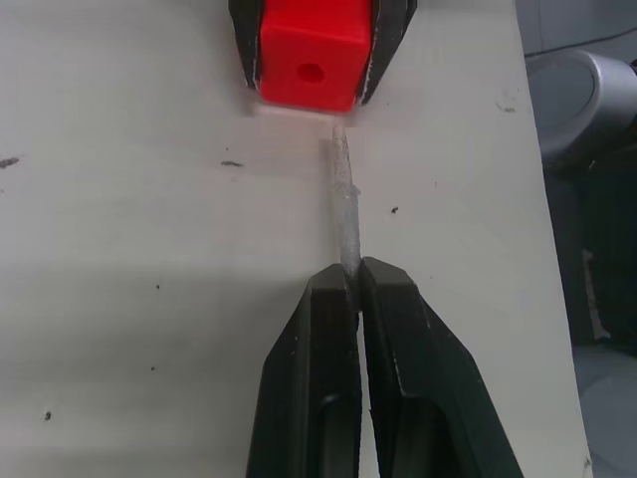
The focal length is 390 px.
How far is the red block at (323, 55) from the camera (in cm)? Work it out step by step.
Physical size ~ 2.8 cm
Opposite edges: (261, 55), (367, 55)
Apparent size = 367 - 261 = 106 px
Distance = focal length * physical size / apparent size = 390 * 2.8 / 106 = 10.3 cm
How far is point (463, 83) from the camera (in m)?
0.137
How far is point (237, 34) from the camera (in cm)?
10.1
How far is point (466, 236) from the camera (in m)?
0.118
